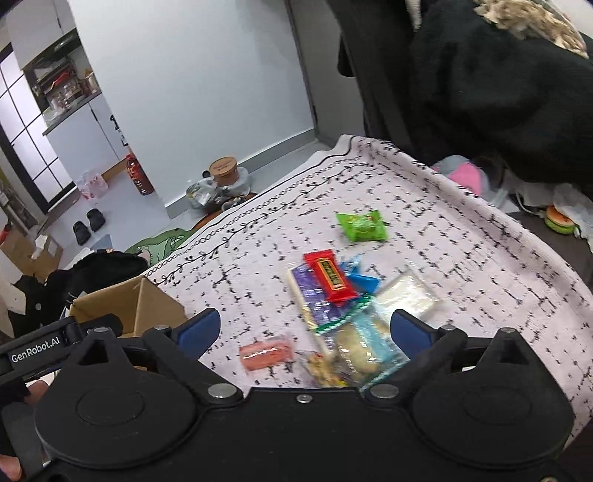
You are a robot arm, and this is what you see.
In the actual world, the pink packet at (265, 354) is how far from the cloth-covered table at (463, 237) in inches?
About 10 in
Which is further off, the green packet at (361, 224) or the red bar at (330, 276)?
The green packet
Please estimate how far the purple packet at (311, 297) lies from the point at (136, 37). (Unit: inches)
About 48 in
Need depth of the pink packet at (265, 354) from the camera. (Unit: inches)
About 10 in
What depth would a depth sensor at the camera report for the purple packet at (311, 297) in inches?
About 11 in
